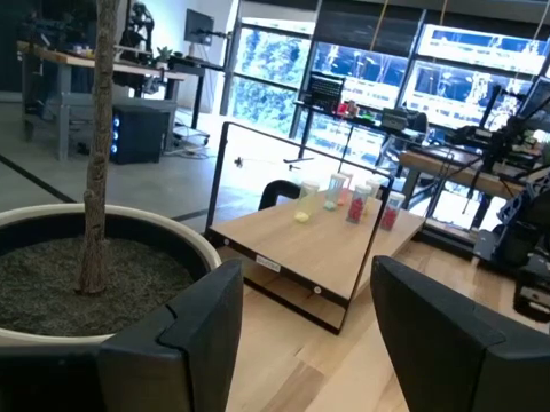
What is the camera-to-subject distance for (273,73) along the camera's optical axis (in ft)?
14.868

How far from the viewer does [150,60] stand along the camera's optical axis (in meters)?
3.391

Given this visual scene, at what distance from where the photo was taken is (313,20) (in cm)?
425.9

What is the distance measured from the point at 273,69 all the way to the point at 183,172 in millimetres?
1970

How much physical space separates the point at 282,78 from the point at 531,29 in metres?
2.570

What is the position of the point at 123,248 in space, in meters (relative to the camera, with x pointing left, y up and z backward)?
(0.093, -0.026, -0.226)

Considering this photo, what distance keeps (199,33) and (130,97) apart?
4.644 feet

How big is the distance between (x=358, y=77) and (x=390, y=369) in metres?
4.196

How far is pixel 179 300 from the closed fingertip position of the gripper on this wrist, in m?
0.045

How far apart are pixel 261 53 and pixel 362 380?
15.319ft

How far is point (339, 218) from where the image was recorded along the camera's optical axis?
1.966ft

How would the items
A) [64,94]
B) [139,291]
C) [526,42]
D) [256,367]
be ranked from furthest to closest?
1. [526,42]
2. [64,94]
3. [256,367]
4. [139,291]

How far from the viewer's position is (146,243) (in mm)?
236

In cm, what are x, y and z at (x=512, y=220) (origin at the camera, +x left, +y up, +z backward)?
(-42.4, -2.6, -65.8)

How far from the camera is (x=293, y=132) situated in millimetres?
4566

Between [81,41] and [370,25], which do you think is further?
[370,25]

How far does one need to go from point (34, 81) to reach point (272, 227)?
366.0 cm

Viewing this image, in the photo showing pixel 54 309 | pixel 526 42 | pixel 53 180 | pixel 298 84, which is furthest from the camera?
pixel 298 84

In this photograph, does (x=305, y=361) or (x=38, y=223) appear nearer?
(x=38, y=223)

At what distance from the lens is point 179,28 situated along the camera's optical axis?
156.31 inches

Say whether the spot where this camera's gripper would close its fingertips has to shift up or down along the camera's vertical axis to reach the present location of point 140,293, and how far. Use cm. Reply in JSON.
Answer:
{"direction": "down", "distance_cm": 2.7}

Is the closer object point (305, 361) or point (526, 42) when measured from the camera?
point (305, 361)

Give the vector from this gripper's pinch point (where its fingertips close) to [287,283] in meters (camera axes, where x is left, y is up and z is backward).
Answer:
(-0.005, -0.072, -0.334)

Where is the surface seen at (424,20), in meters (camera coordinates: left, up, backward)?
(-1.561, 1.944, -3.872)

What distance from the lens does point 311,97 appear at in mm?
4177

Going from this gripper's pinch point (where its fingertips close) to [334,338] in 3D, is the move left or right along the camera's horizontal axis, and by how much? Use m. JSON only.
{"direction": "right", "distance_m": 0.052}

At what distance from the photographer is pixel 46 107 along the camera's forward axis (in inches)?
127.95
